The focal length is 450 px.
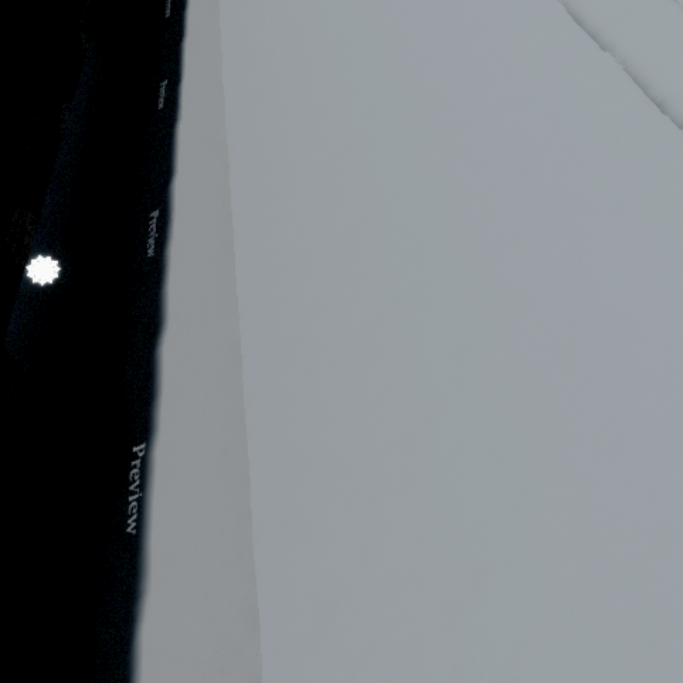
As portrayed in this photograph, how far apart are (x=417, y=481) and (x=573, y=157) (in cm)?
169

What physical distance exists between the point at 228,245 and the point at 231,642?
112 inches

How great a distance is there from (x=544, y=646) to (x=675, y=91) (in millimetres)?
2321

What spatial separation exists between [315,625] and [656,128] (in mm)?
2646

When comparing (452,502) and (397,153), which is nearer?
(452,502)

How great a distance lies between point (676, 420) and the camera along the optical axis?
62.8 inches

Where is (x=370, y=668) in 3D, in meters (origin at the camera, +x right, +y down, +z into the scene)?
(0.11, 1.23, 1.84)

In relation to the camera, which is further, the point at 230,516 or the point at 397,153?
the point at 230,516

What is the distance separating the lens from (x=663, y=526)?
1533 mm

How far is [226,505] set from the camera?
3.03 metres

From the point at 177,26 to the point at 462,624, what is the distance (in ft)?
26.9

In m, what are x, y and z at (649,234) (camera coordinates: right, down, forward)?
(1.28, -0.45, 1.83)

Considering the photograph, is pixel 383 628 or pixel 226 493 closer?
pixel 383 628

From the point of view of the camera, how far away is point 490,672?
1.64 meters

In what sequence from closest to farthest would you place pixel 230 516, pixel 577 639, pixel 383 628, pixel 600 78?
pixel 577 639 → pixel 383 628 → pixel 600 78 → pixel 230 516

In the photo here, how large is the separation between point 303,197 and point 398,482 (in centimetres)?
192

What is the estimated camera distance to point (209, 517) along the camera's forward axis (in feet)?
10.0

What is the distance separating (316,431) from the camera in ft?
7.63

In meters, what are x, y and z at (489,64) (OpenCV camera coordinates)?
(0.89, -1.67, 2.57)

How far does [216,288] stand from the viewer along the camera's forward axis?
12.7 feet

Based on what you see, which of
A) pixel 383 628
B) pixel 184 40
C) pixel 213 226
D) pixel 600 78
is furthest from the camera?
pixel 184 40

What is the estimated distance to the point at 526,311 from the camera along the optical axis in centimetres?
199

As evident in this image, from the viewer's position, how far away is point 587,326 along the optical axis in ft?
6.04
